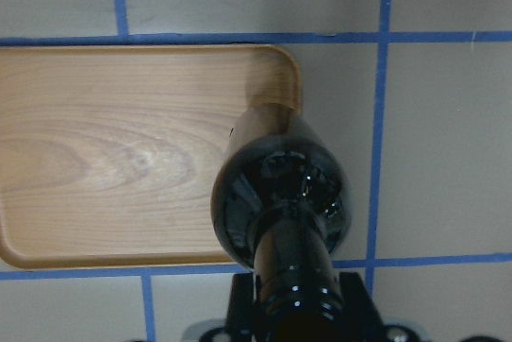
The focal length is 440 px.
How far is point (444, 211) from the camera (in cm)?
46.5
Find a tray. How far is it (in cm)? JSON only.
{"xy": [101, 142], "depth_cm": 42.1}
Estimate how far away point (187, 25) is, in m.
0.400
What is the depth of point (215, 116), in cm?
42.1
